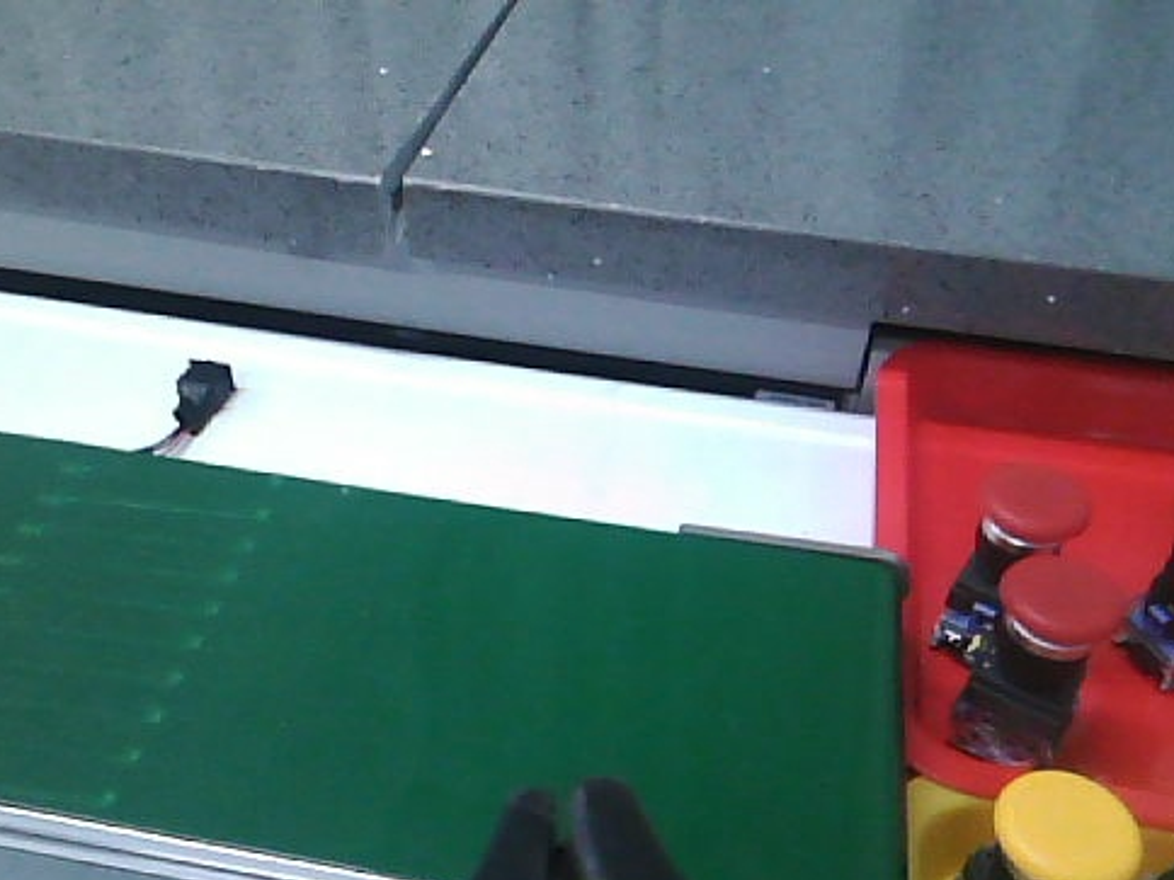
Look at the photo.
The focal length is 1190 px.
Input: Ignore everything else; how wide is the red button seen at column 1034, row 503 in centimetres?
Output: About 3.6 cm, judging by the image.
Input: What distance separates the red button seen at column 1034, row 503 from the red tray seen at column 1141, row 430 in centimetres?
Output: My estimate is 17.3 cm.
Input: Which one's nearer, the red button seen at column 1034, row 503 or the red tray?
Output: The red button is closer.
